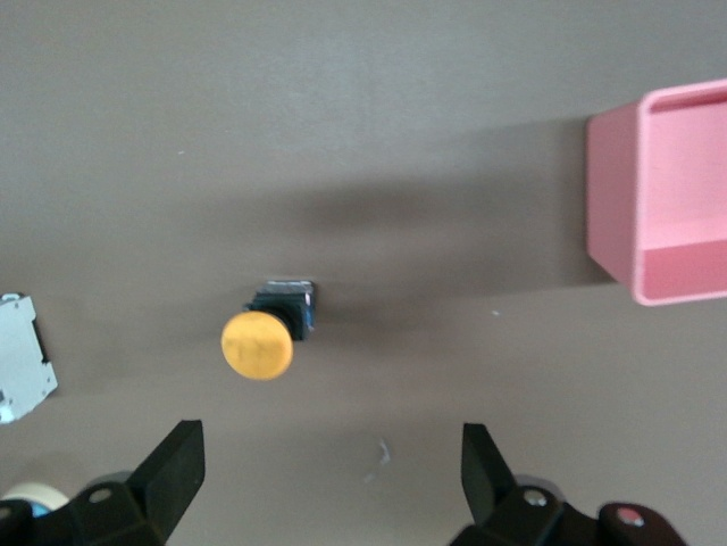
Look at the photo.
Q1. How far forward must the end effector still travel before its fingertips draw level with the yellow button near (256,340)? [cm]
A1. 7 centimeters

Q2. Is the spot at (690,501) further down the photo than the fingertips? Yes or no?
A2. yes

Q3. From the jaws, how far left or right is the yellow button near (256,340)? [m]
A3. left 0.05 meters

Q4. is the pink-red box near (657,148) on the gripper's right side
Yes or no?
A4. yes

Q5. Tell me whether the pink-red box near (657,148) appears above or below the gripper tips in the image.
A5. above

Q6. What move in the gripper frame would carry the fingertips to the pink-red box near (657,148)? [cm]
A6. right 20 centimeters, up 13 centimeters, forward 13 centimeters

